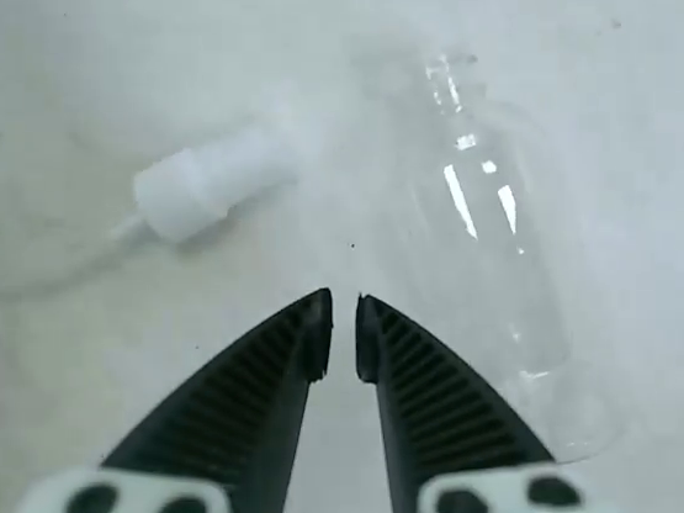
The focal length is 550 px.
> How far back from the lens is the surface at (502, 401)?
Approx. 9.8 cm.
> How much is the distance from the surface at (619, 423) to the surface at (394, 275)?
Approx. 9.9 cm.
> What distance separates the surface at (107, 40) from the camera?
Approx. 16.5 cm.
